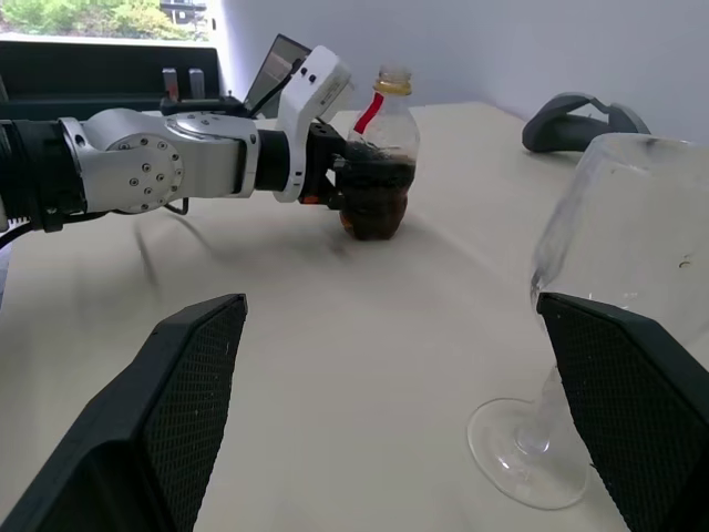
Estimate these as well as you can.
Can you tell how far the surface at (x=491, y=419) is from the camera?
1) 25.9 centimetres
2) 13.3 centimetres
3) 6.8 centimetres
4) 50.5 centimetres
1)
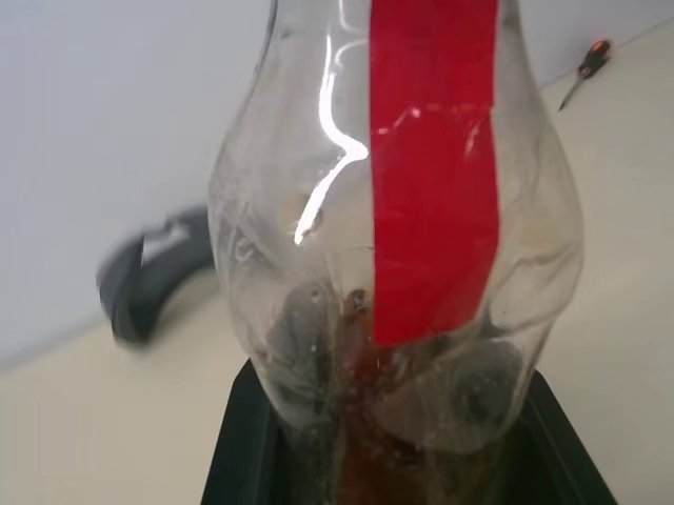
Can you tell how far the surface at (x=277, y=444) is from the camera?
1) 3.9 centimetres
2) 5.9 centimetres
2)
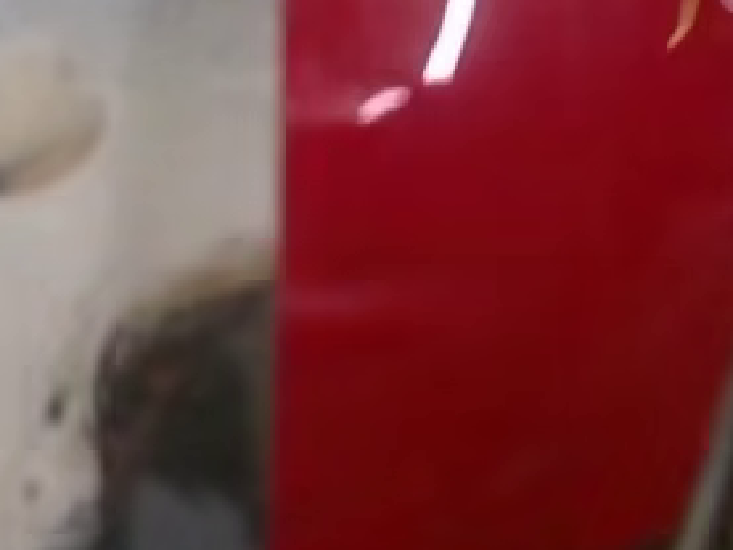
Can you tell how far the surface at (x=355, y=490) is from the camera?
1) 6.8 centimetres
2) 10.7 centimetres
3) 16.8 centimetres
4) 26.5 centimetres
2)
